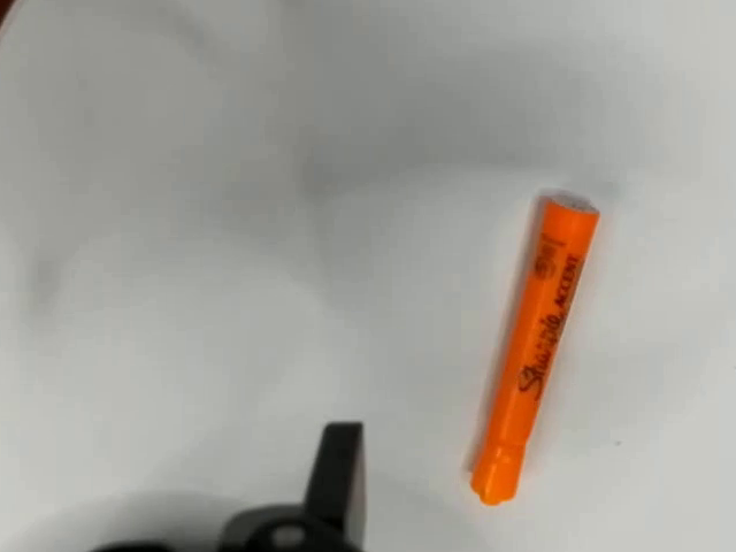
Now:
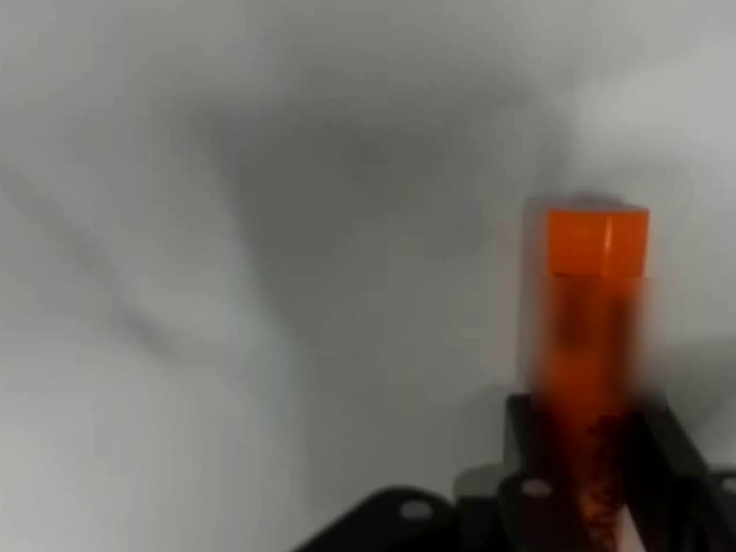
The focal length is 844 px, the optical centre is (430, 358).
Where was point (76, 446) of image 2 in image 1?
[236, 317]
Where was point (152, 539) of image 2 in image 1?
[272, 374]
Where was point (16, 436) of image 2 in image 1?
[202, 307]
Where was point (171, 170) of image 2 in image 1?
[315, 169]
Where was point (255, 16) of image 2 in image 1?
[375, 92]
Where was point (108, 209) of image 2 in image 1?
[276, 187]
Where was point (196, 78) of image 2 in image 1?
[337, 121]
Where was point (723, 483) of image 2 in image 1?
on the gripper
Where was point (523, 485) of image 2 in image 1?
on the gripper
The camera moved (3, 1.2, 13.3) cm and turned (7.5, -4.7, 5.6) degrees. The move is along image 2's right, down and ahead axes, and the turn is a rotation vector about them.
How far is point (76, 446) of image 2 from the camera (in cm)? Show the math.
In image 1: (236, 317)
Lens distortion: small
Without the rotation = (236, 317) rotated by (-7.5, 4.7, -5.6) degrees = (309, 443)
Parallax in x = 309 - 76 = 233 px
Pixels from centre = 309 - 430 = -121 px
Depth = (focal length * move right - pixels from centre * move ahead) / parallax = (844 * 3 - (-121) * 13.3) / 233 = (2532 - (-1609.3)) / 233 = 4141.3 / 233 = 17.8 cm
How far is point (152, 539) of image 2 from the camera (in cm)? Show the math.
In image 1: (272, 374)
Lens distortion: small
Without the rotation = (272, 374) rotated by (-7.5, 4.7, -5.6) degrees = (349, 497)
Parallax in x = 349 - 152 = 197 px
Pixels from centre = 349 - 430 = -81 px
Depth = (focal length * move right - pixels from centre * move ahead) / parallax = (844 * 3 - (-81) * 13.3) / 197 = (2532 - (-1077.3)) / 197 = 3609.3 / 197 = 18.3 cm
